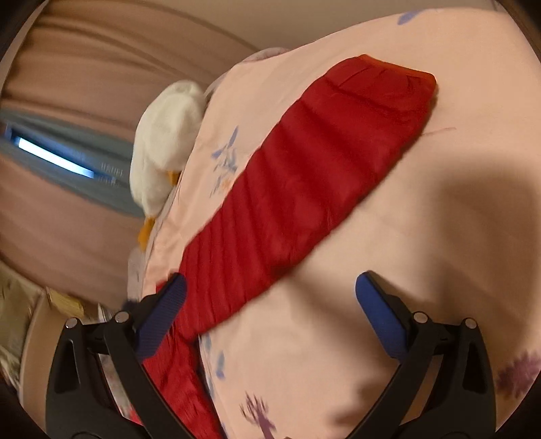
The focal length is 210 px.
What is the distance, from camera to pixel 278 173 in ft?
0.584

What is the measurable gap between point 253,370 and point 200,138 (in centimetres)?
56.9

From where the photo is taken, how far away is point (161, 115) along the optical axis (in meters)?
0.558

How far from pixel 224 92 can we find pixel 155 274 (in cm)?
62.7

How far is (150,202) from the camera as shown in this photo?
0.703 m

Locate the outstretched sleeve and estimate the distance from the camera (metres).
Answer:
(303, 189), 0.147 metres

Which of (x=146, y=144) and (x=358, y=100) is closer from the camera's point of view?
(x=358, y=100)

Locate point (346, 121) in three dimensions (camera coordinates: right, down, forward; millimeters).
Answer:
(52, -66, 129)

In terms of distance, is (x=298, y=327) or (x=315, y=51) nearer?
(x=298, y=327)

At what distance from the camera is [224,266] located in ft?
0.676

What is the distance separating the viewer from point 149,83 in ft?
2.941

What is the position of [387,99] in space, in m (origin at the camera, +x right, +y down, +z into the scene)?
(0.074, -0.074, 0.102)

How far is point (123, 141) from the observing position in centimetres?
98.7

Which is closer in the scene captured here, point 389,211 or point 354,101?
point 389,211

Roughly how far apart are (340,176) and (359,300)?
0.244 feet

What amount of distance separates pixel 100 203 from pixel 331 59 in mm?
1488

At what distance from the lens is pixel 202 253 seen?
256 millimetres

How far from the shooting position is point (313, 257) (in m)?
0.133
